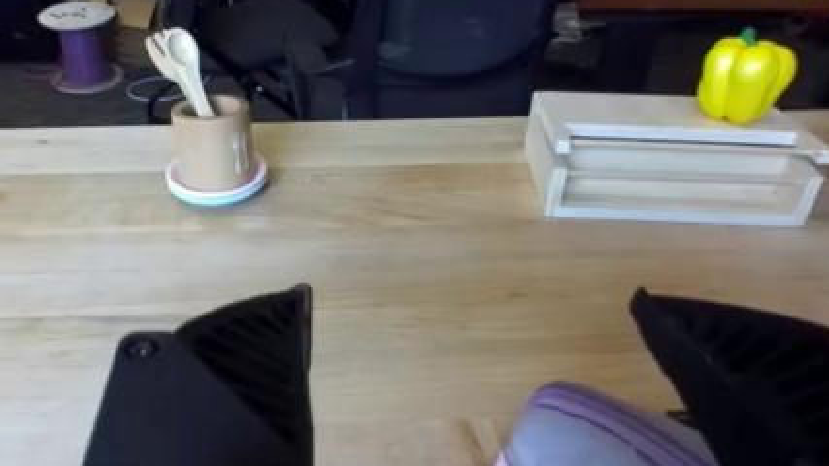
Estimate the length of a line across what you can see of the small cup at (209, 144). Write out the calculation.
Actual size ≈ 5.6 cm
Endpoints: (176, 149), (251, 139)
Size in the image = √((251 − 176)² + (149 − 139)²) = 76 px
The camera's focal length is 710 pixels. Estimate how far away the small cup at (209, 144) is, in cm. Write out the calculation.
Distance = focal length × actual size ÷ size in the image = 710 × 5.6 ÷ 76 = 52.3 cm
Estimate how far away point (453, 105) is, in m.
1.19
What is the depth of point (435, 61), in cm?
112.8
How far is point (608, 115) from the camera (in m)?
0.52
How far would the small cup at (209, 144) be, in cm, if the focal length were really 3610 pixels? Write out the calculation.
Distance = focal length × actual size ÷ size in the image = 3610 × 5.6 ÷ 76 = 266.0 cm
